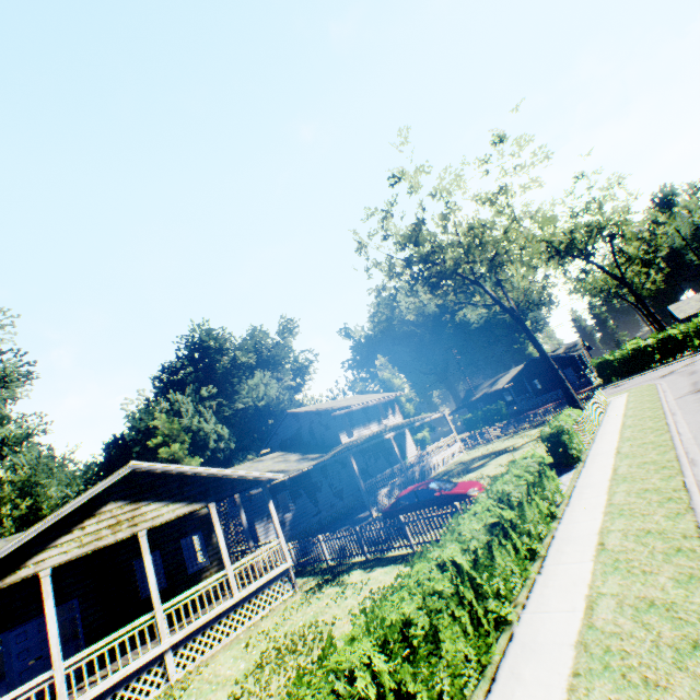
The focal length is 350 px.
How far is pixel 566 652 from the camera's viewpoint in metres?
5.51

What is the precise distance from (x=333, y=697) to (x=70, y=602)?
14062 millimetres

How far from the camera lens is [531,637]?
615 cm

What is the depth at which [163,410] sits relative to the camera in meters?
43.0

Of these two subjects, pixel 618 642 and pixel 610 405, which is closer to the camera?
pixel 618 642

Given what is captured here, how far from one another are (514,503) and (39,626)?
1597cm

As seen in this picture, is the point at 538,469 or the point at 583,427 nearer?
the point at 538,469

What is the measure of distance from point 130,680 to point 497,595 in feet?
35.4

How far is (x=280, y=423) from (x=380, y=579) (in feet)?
82.0

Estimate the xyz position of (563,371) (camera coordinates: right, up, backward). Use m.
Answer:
(33.01, -3.29, -54.03)

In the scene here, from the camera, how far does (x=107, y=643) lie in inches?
502

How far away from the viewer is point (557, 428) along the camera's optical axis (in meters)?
15.4

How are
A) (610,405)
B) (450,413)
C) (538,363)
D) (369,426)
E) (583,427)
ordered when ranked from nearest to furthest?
(583,427) → (610,405) → (369,426) → (538,363) → (450,413)

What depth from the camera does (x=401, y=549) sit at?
13.6 metres

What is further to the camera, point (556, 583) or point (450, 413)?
point (450, 413)

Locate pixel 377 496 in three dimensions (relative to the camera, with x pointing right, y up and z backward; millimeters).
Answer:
(1881, -9850, -23609)

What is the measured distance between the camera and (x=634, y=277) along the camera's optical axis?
65.8 m

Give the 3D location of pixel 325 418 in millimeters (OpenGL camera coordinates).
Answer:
(-2232, -6201, -31750)

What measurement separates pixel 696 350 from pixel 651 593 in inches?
1692

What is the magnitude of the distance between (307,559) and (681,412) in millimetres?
19039

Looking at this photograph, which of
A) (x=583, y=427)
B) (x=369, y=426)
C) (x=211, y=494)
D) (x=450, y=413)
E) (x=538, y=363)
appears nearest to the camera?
(x=211, y=494)

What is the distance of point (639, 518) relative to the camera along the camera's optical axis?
8.48 m

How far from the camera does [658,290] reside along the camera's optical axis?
76.3 metres
